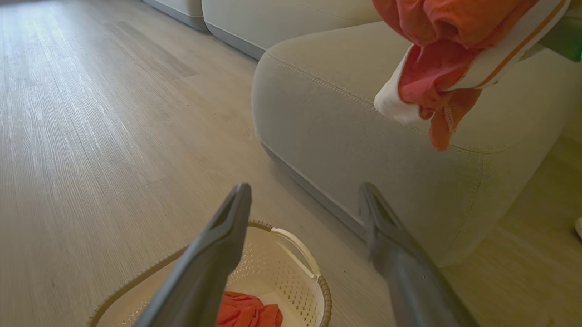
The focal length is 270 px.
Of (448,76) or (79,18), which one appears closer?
(448,76)

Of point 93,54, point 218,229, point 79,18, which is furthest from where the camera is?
point 79,18

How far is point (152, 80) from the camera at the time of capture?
1257 millimetres

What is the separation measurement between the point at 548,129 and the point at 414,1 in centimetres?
46.7

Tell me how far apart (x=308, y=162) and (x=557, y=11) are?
0.46 metres

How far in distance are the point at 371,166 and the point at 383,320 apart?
29.6 cm

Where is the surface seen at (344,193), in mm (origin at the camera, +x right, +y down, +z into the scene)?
(103, 59, 524)

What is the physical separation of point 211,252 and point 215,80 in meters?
1.30

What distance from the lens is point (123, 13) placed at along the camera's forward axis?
216.7 centimetres

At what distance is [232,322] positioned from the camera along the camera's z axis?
1.462 feet

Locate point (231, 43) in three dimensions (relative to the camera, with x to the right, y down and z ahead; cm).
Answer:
(-32.6, -65.7, 151.4)

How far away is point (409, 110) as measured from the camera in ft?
0.76

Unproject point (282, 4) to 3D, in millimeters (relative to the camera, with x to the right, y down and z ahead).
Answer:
(-36, -635, 1078)

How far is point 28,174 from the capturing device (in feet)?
2.60

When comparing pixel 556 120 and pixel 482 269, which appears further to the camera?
pixel 482 269

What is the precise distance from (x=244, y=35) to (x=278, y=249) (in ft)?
3.92

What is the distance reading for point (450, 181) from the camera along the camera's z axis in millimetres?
360

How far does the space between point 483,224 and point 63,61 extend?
1868mm

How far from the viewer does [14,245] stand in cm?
62.0

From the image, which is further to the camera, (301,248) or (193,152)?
(193,152)

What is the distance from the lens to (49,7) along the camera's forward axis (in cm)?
231.6

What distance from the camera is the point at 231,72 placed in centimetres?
134.8

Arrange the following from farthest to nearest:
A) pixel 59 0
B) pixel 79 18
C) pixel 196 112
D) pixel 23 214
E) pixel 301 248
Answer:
pixel 59 0
pixel 79 18
pixel 196 112
pixel 23 214
pixel 301 248
